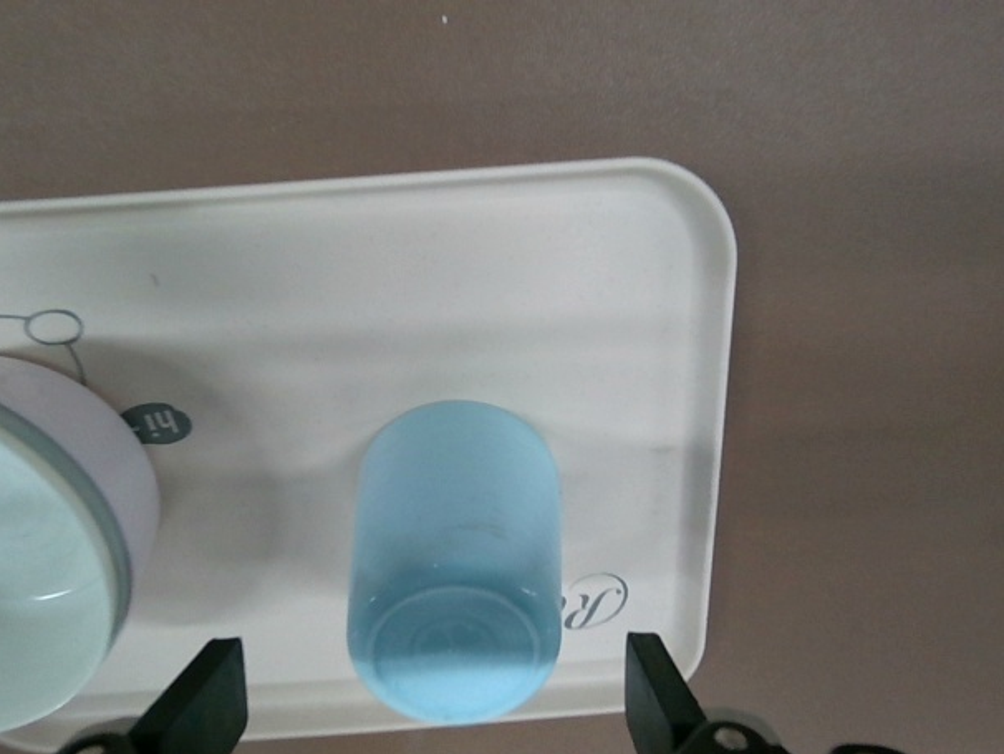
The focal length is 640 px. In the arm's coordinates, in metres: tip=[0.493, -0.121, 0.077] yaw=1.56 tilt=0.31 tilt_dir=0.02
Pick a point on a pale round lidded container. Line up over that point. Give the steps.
Pale round lidded container: pixel (19, 555)
Spot straight below the gripper: (438, 647)
Error right in the picture ~ -0.154 m
Error up in the picture ~ -0.014 m (as if seen from straight overhead; perspective puts the point's pixel above the landing spot)
Picture right, in the arm's axes = (cos(yaw), sin(yaw)) = (cos(1.56), sin(1.56)) = (0.011, 1.000)
Picture up, in the arm's axes = (-sin(yaw), cos(yaw)) = (-1.000, 0.011)
Move = error right * picture right + error up * picture up = -0.154 * (0.011, 1.000) + (-0.014) * (-1.000, 0.011) = (0.012, -0.154) m
New position = tip + move = (0.493, -0.121) + (0.012, -0.154) = (0.505, -0.275) m
Distance to move = sqrt(0.012**2 + (-0.154)**2) = 0.154 m
Already lined up (within 0.02 m)? 0.154 >= 0.02, so no
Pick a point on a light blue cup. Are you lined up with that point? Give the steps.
Light blue cup: pixel (456, 579)
Spot straight below the gripper: (438, 647)
Error right in the picture ~ 0.005 m
Error up in the picture ~ 0.020 m
Picture right, in the arm's axes = (cos(yaw), sin(yaw)) = (cos(1.56), sin(1.56)) = (0.011, 1.000)
Picture up, in the arm's axes = (-sin(yaw), cos(yaw)) = (-1.000, 0.011)
Move = error right * picture right + error up * picture up = 0.005 * (0.011, 1.000) + 0.020 * (-1.000, 0.011) = (-0.020, 0.005) m
New position = tip + move = (0.493, -0.121) + (-0.020, 0.005) = (0.473, -0.116) m
Distance to move = sqrt((-0.020)**2 + 0.005**2) = 0.021 m
Lined up (within 0.02 m)? 0.021 >= 0.02, so no
